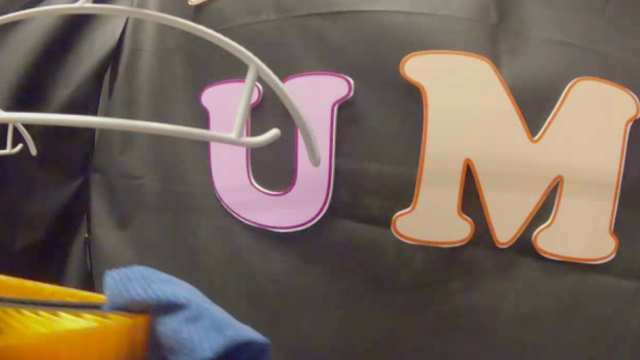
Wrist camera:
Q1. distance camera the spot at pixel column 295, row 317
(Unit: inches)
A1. 20.2

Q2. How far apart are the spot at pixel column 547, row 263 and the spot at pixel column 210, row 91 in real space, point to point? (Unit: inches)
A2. 25.2

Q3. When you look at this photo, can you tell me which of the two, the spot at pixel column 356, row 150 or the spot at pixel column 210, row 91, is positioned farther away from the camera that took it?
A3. spot at pixel column 210, row 91

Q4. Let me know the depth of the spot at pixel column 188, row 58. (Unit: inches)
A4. 24.0

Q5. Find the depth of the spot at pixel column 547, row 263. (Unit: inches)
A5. 14.6

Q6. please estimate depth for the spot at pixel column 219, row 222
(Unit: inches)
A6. 22.4

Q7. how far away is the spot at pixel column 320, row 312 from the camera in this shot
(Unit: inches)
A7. 19.7

